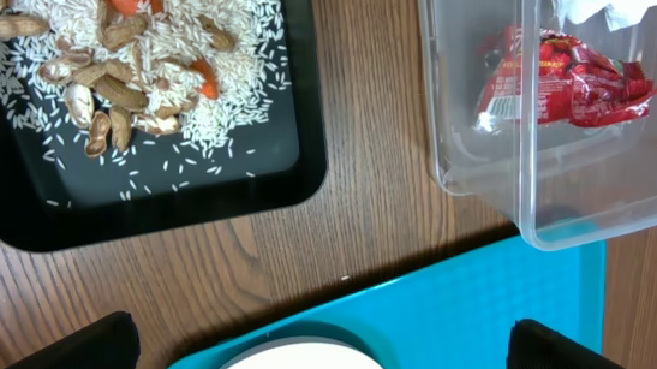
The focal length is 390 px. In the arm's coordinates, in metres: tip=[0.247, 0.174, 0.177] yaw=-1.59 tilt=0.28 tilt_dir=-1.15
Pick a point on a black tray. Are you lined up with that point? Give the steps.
Black tray: at (12, 180)
Spot straight below the gripper: (254, 158)
Gap right in the image ~ -0.141 m
Gap up in the image ~ -0.004 m
Image right, in the arm's axes = (cos(yaw), sin(yaw)) = (cos(-1.59), sin(-1.59)) = (-0.019, -1.000)
Image up, in the arm's axes = (-sin(yaw), cos(yaw)) = (1.000, -0.019)
Move = gap right * image right + gap up * image up = -0.141 * (-0.019, -1.000) + (-0.004) * (1.000, -0.019) = (-0.001, 0.141) m
New position = tip + move = (0.247, 0.174) + (-0.001, 0.141) = (0.246, 0.315) m
Distance to move = sqrt((-0.001)**2 + 0.141**2) = 0.141 m
Lined up (within 0.02 m)? 0.141 >= 0.02, so no
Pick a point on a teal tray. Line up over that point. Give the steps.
Teal tray: at (428, 321)
Spot straight below the gripper: (254, 158)
Gap right in the image ~ 0.145 m
Gap up in the image ~ -0.156 m
Image right, in the arm's axes = (cos(yaw), sin(yaw)) = (cos(-1.59), sin(-1.59)) = (-0.019, -1.000)
Image up, in the arm's axes = (-sin(yaw), cos(yaw)) = (1.000, -0.019)
Move = gap right * image right + gap up * image up = 0.145 * (-0.019, -1.000) + (-0.156) * (1.000, -0.019) = (-0.159, -0.142) m
New position = tip + move = (0.247, 0.174) + (-0.159, -0.142) = (0.088, 0.032) m
Distance to move = sqrt((-0.159)**2 + (-0.142)**2) = 0.213 m
Lined up before moving (within 0.02 m)? 0.213 >= 0.02, so no
